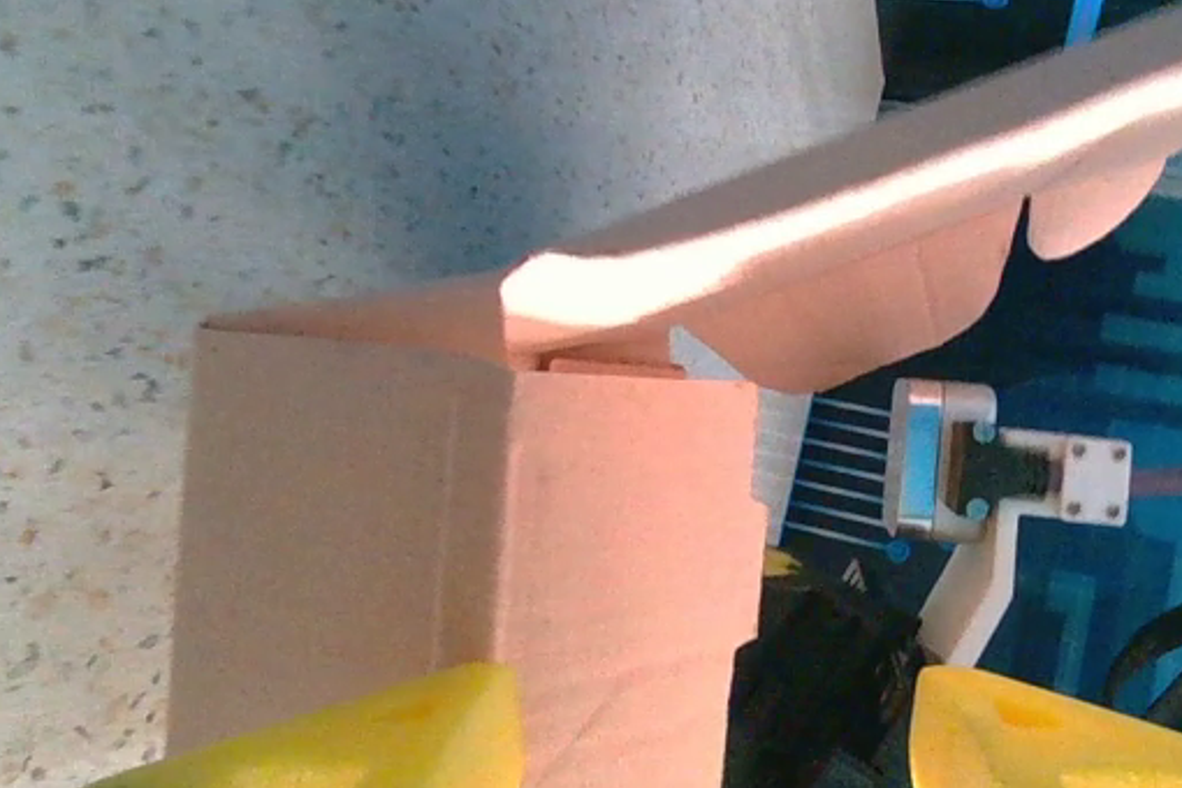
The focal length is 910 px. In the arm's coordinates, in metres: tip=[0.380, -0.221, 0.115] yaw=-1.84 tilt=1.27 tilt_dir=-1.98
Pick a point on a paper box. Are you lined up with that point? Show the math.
Paper box: pixel (457, 471)
Going straight down, the gripper lands at: (373, 614)
Gap right in the image ≈ 0.007 m
Gap up in the image ≈ 0.020 m
Image right, in the arm's axes = (cos(yaw), sin(yaw)) = (cos(-1.84), sin(-1.84)) = (-0.266, -0.964)
Image up, in the arm's axes = (-sin(yaw), cos(yaw)) = (0.964, -0.266)
Move = gap right · image right + gap up · image up = 0.007 · (-0.266, -0.964) + 0.020 · (0.964, -0.266) = (0.017, -0.012) m
Goal = tip + move = (0.380, -0.221) + (0.017, -0.012) = (0.397, -0.233) m
Length of the move = √(0.017² + (-0.012)²) = 0.021 m
Lined up (within 0.02 m)? 0.021 ≥ 0.02, so no
